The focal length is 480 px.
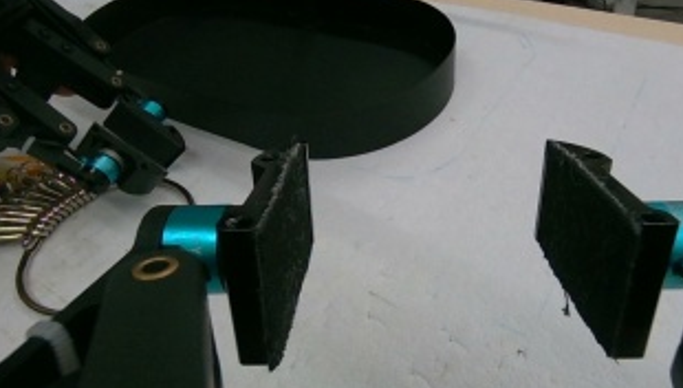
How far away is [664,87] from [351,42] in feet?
0.701

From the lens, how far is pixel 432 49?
33.0 cm

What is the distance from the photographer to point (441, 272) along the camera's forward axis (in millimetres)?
204

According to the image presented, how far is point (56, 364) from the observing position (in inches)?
2.72

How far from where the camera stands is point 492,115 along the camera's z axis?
27.6 cm

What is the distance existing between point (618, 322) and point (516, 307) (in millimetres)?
111

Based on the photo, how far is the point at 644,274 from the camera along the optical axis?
7.4 cm

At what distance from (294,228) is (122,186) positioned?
0.184 meters

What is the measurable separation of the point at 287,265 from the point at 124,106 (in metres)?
0.198

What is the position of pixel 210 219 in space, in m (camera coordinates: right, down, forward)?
(-0.023, 0.005, 0.088)

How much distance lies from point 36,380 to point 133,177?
19.6 cm

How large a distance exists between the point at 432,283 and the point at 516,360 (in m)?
0.046

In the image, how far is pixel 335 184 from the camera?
0.255m

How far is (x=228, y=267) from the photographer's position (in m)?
0.080

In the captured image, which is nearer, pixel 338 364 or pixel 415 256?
pixel 338 364

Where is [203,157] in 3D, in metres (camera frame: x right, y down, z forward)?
(-0.079, -0.021, 0.289)

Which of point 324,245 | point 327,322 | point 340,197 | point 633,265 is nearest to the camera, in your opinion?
point 633,265

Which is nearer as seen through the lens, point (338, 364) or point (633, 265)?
point (633, 265)

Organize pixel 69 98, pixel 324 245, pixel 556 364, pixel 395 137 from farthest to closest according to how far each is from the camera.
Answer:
pixel 69 98, pixel 395 137, pixel 324 245, pixel 556 364

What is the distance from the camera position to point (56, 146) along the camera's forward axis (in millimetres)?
231

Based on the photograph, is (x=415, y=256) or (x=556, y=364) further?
(x=415, y=256)

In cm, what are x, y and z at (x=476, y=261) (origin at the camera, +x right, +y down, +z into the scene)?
(6.0, 2.9, 20.5)

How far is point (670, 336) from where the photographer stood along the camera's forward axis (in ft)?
0.541
